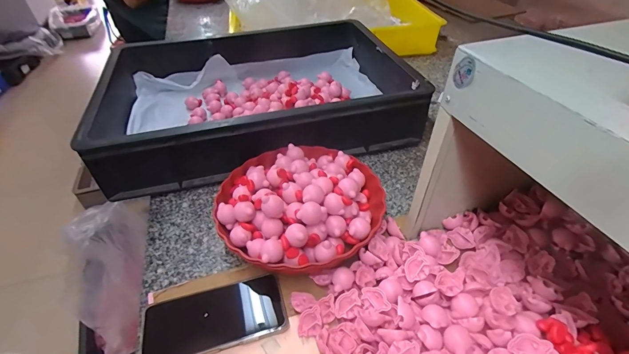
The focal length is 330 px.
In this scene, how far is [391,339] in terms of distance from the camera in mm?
339

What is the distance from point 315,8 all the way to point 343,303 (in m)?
0.74

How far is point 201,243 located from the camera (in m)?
0.49

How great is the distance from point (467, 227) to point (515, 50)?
0.25 m

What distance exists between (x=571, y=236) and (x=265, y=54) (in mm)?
731

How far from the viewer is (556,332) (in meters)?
0.32

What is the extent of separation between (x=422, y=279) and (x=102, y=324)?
38.14 inches

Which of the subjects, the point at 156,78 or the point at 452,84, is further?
the point at 156,78

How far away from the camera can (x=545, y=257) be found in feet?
1.35

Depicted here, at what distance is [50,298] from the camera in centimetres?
130.5

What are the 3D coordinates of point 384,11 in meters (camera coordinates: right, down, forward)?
(0.216, -0.506, 1.007)

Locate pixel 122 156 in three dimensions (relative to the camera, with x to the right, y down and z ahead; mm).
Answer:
(-282, -30, 482)

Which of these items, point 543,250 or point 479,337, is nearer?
point 479,337

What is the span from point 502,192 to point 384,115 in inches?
8.68

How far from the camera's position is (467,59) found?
0.952 feet

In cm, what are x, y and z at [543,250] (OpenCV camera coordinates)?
(29.2, 9.4, 42.0)

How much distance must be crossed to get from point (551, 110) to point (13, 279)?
5.799 feet

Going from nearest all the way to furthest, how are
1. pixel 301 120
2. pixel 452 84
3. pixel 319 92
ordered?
pixel 452 84
pixel 301 120
pixel 319 92

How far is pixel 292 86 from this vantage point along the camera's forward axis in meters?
0.69

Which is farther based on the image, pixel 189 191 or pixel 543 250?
pixel 189 191

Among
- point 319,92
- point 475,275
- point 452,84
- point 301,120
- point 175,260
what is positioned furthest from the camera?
point 319,92

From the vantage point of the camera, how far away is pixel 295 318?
0.40 metres

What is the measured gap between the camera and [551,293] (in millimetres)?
371
